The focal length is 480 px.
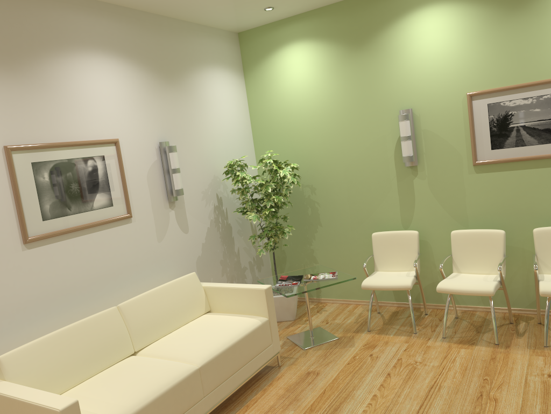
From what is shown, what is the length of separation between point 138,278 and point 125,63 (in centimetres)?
192

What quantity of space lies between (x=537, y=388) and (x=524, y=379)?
0.14 m

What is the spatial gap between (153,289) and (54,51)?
2.03 metres

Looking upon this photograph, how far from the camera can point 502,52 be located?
4.36 meters

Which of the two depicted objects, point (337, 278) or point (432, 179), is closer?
point (337, 278)

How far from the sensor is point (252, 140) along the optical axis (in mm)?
5902

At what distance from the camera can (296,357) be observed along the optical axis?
4.38 m

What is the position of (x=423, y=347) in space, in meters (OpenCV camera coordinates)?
(1.31, 1.24, 4.22)

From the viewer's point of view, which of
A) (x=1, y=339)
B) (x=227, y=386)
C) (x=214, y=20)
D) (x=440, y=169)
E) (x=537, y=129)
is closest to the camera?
(x=1, y=339)

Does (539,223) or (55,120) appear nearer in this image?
(55,120)

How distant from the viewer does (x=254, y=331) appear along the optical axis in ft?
12.8

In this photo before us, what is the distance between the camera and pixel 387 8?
4.82 m

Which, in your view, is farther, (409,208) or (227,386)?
(409,208)

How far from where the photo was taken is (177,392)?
313 cm

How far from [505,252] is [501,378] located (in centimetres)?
129

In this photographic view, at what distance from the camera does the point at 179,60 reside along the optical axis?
4.88 metres

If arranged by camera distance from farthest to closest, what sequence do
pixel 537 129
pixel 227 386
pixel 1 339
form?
pixel 537 129 > pixel 227 386 > pixel 1 339

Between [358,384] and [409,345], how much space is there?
2.63 ft

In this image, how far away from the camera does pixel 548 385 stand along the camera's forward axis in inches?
133

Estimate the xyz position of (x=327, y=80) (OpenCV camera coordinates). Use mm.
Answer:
(580, -1396, 5280)

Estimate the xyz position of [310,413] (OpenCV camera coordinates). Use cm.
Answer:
(25, 148, 342)

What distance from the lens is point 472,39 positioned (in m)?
4.47

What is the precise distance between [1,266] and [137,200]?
1.30 m
